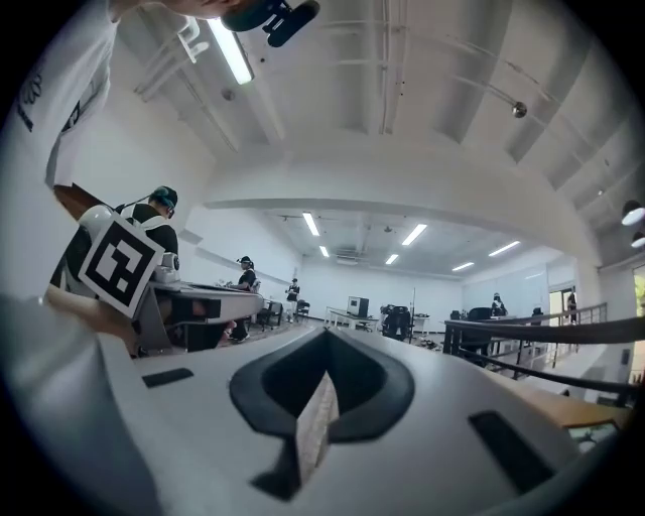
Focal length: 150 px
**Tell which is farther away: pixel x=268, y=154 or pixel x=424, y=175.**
Pixel x=268, y=154

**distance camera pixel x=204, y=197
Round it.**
Approx. 2.0 m

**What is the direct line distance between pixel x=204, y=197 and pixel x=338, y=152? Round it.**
Approx. 2.2 m

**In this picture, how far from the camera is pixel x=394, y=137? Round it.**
Approx. 1.8 m

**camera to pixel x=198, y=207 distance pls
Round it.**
Approx. 1.9 m

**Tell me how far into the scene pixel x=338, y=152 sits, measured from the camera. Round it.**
Approx. 1.8 m

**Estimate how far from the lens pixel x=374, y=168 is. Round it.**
Approx. 1.7 m

